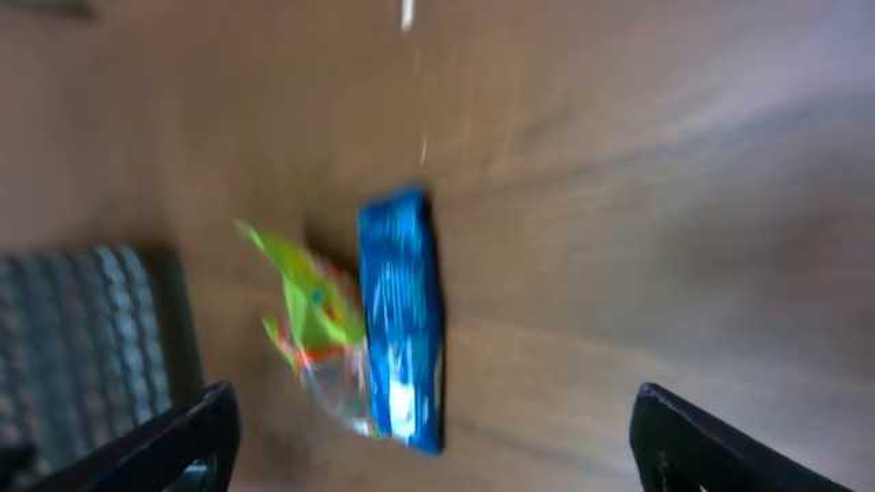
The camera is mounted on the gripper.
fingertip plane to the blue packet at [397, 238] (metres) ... 0.19
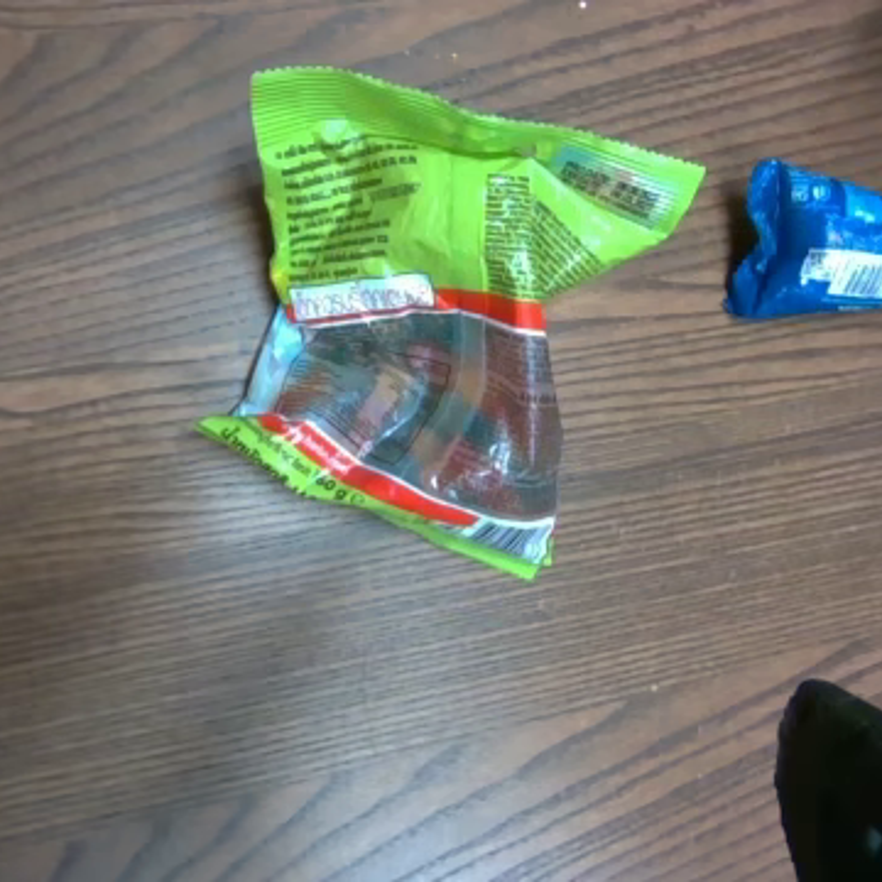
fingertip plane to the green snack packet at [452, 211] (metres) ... 0.18
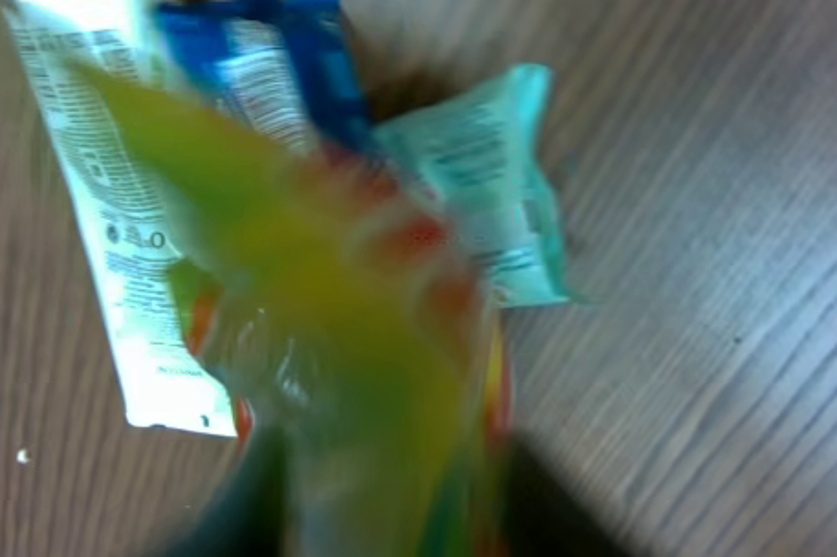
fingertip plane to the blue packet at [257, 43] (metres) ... 0.11
